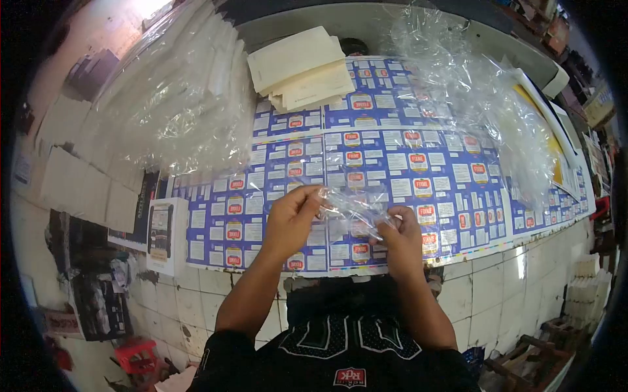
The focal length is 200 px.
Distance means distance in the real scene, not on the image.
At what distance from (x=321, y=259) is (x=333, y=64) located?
43.3cm

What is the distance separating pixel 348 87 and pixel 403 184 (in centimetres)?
23.9

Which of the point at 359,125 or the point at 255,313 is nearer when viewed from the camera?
the point at 255,313

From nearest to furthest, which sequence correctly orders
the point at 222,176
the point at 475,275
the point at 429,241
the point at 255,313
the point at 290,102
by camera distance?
1. the point at 255,313
2. the point at 429,241
3. the point at 290,102
4. the point at 222,176
5. the point at 475,275

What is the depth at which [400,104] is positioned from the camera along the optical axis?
440 mm

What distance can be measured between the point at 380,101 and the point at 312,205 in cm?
34.6

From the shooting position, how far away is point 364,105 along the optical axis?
1.490 feet

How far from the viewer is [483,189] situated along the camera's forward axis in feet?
1.202

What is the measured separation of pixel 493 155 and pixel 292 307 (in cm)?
67.1

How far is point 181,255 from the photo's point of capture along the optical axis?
15.64 inches

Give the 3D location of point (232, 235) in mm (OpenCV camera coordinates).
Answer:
(-195, 85, 418)

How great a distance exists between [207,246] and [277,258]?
256 mm

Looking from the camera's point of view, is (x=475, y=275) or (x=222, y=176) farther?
(x=475, y=275)

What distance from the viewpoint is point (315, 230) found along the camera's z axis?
0.397 metres

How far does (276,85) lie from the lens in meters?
0.416

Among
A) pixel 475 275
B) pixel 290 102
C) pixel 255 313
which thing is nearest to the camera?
pixel 255 313

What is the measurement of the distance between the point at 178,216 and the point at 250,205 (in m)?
0.203

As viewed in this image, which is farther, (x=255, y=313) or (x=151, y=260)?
(x=151, y=260)

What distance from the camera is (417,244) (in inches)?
11.15

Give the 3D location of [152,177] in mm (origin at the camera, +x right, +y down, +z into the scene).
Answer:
(-563, -70, 506)

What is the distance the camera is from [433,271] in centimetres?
47.9

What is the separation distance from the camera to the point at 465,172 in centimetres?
37.9

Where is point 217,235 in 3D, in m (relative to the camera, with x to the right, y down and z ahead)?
(-0.236, 0.087, 0.423)
